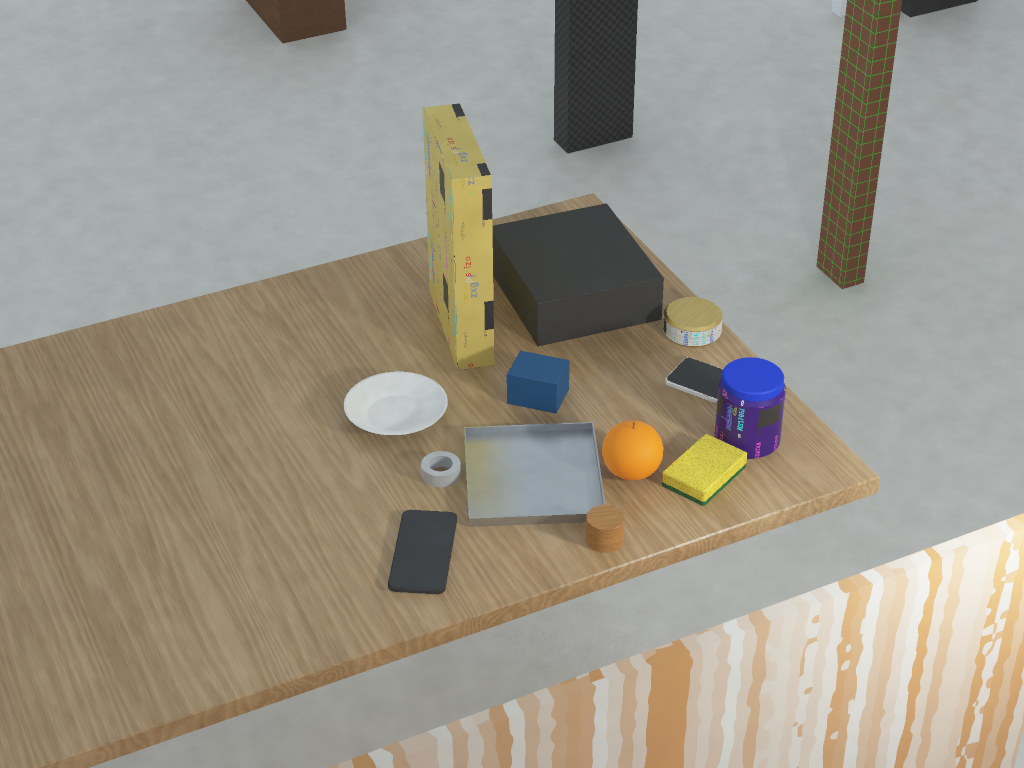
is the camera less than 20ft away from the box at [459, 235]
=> yes
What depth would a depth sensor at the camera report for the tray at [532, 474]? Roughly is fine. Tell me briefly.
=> It's roughly 8ft from the lens.
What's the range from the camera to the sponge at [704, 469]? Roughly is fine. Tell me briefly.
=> The depth is 8ft.
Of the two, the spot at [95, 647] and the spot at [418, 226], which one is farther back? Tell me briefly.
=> Looks like the spot at [418, 226].
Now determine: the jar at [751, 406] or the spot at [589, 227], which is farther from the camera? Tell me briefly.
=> That would be the spot at [589, 227].
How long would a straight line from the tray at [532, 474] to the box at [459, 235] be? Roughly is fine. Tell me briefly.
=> approx 1ft
